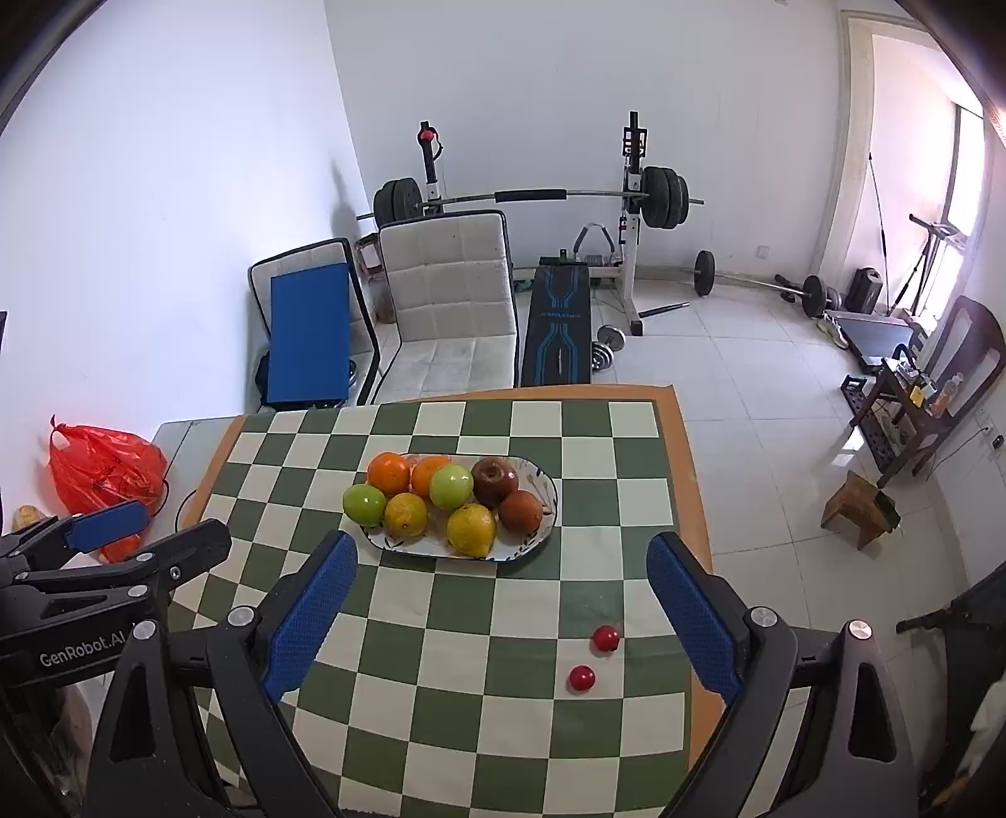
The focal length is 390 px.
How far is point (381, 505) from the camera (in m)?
0.495
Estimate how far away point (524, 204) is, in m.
1.978
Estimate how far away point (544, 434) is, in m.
0.615
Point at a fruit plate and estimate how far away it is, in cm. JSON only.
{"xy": [511, 546], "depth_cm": 48.8}
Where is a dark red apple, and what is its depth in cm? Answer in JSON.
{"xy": [497, 481], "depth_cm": 49.5}
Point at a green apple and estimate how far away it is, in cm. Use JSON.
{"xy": [452, 481], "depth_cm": 47.0}
